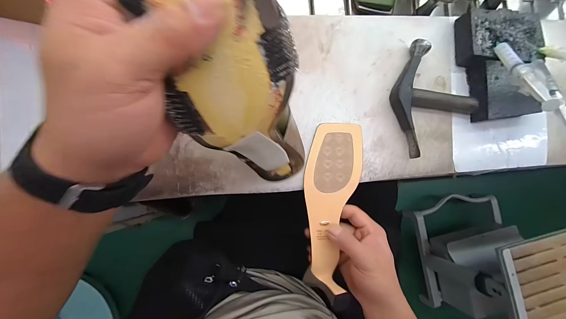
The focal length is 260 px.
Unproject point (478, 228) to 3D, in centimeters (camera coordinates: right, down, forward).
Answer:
(85.1, 30.2, 110.2)

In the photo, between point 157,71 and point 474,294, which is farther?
point 474,294

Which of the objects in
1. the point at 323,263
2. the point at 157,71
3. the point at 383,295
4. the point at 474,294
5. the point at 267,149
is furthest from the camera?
the point at 474,294

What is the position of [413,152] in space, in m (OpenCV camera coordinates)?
(0.191, -0.010, 0.378)

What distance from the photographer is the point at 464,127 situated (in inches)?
15.85

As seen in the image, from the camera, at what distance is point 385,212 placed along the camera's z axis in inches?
25.00

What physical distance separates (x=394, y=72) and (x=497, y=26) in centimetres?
17.2

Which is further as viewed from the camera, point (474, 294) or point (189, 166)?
point (474, 294)

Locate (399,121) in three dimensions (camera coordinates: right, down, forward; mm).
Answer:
(174, -56, 386)

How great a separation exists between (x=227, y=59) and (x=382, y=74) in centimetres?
31.4

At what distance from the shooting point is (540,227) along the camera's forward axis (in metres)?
0.972

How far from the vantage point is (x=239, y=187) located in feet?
1.178

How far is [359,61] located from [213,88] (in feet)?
0.977

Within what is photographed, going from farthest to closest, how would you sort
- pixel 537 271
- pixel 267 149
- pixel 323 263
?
pixel 537 271 > pixel 323 263 > pixel 267 149

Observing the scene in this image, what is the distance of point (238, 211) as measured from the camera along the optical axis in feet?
1.644

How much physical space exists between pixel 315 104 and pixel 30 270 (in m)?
0.332

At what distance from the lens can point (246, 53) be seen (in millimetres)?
151

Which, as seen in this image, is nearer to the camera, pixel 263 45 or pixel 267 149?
pixel 263 45

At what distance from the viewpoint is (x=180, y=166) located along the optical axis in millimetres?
349

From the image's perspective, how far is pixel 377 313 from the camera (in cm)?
34.3

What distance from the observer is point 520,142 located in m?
0.414

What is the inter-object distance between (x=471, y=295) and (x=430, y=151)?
2.598 feet

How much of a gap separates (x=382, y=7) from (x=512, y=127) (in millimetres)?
291
